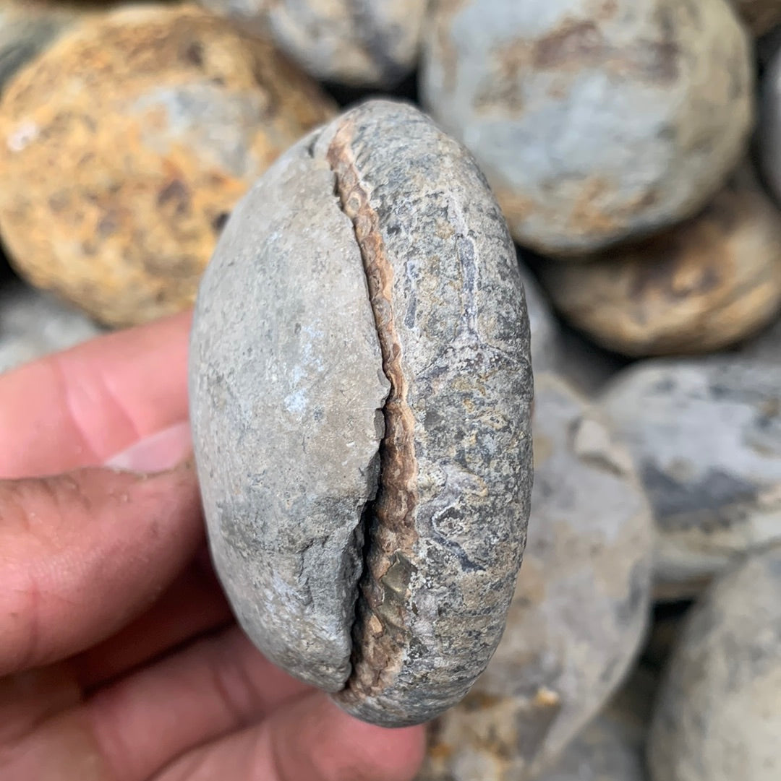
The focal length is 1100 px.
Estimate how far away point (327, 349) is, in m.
0.147
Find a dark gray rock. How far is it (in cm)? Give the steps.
Pixel: (340, 396)
Endpoints: (364, 105), (377, 719)
Apparent size = √((377 − 364)² + (719 − 105)²) = 614 px
Real size ≈ 8.3 cm
Depth = focal length × real size / apparent size = 1100 × 8.3 / 614 = 14.9 cm
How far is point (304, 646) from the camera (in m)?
0.159
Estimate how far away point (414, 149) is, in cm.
15.0
